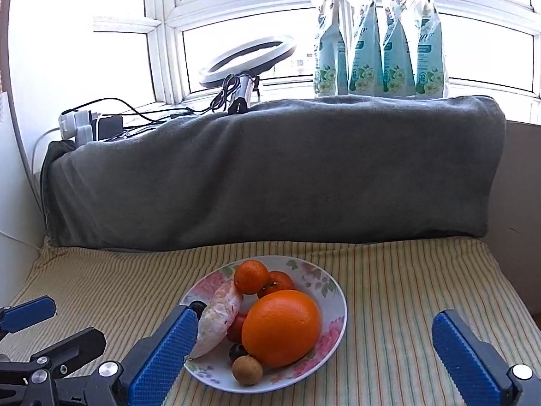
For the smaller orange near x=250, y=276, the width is 0.036 meters.
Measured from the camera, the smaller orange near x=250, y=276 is 0.270 meters away.
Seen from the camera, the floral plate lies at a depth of 0.222 meters.
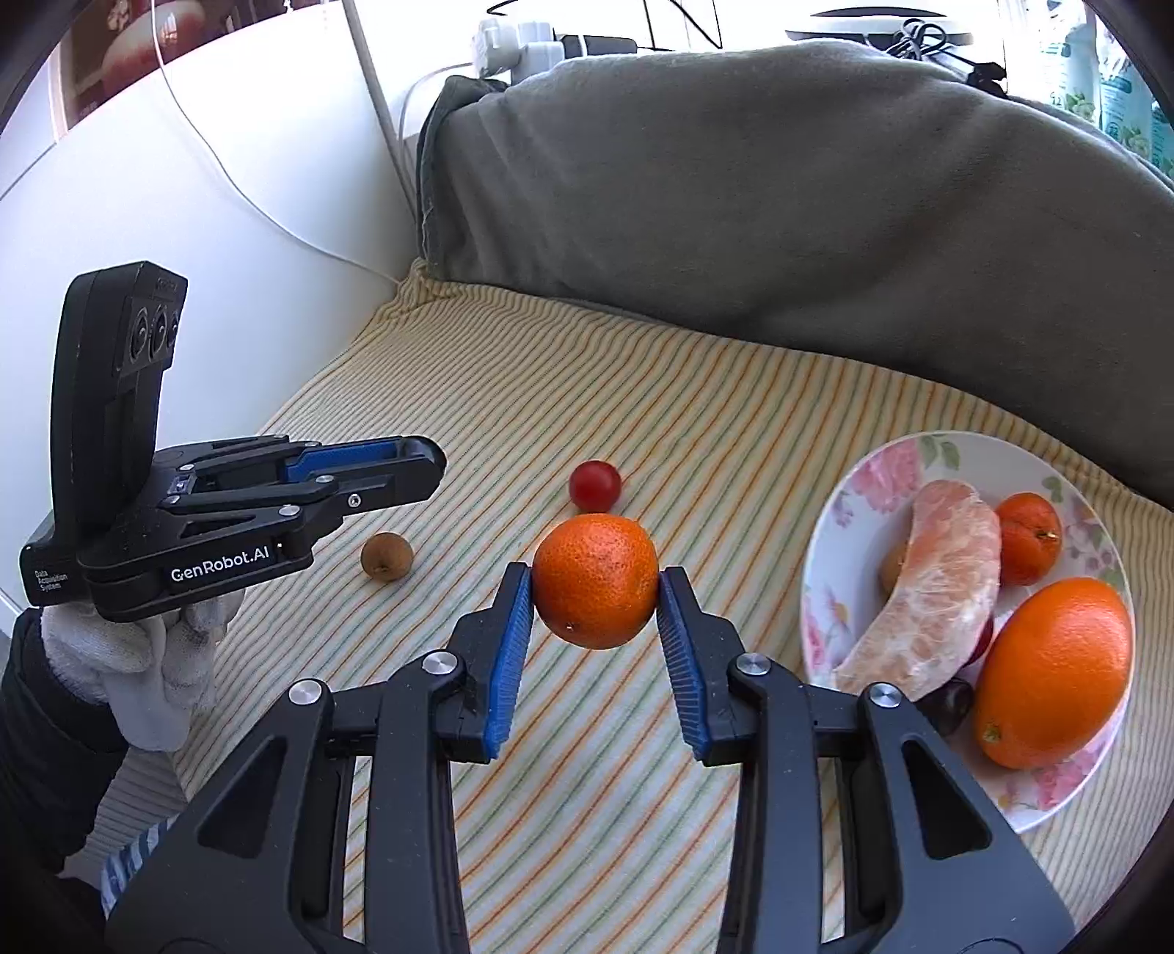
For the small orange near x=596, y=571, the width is 0.032 meters.
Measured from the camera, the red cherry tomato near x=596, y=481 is 0.209 meters away.
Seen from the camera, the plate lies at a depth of 0.158 meters.
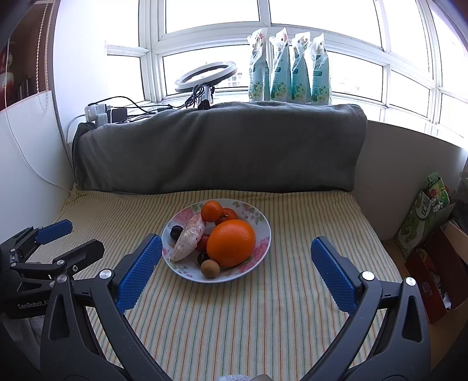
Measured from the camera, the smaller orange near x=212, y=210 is 0.280 meters away.
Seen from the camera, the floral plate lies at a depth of 0.235 meters.
